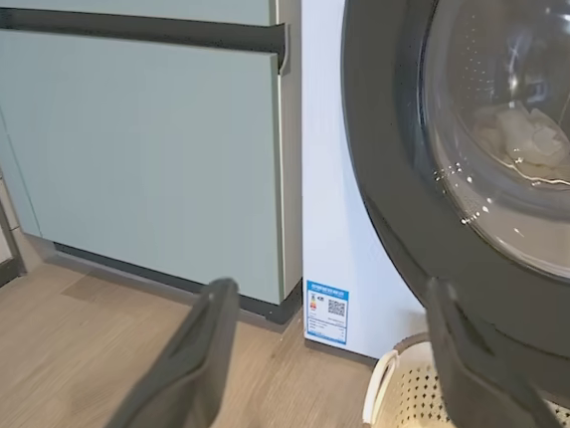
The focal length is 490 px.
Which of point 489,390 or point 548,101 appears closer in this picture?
point 489,390

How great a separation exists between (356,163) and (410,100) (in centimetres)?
9.0

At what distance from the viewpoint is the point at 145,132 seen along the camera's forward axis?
0.714 meters

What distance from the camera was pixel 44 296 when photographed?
3.303 ft

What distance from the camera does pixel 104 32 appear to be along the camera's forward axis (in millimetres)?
689

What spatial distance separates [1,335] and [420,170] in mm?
816

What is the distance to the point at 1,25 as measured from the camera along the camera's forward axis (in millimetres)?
782

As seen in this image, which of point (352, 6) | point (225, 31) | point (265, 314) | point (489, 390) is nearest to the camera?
point (489, 390)

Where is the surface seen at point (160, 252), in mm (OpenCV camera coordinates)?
(-207, 66, 839)

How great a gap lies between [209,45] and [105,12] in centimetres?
14.4

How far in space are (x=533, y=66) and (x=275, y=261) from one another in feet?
1.417

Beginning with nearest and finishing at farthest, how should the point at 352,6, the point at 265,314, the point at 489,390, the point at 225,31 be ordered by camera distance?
1. the point at 489,390
2. the point at 352,6
3. the point at 225,31
4. the point at 265,314

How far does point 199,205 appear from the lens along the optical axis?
74.0 centimetres

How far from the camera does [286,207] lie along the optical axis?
2.190 feet

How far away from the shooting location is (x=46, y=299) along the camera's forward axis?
1.000m

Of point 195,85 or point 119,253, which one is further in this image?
point 119,253

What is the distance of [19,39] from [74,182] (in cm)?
23.3

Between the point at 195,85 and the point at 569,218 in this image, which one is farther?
the point at 195,85

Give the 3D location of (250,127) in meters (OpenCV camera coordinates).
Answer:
(-0.043, -0.108, 0.625)

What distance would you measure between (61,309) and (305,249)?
1.817ft

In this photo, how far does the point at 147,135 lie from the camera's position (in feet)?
2.351

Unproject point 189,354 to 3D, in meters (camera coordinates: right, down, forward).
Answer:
(-0.015, 0.022, 0.078)

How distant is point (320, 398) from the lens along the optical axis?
2.345 ft
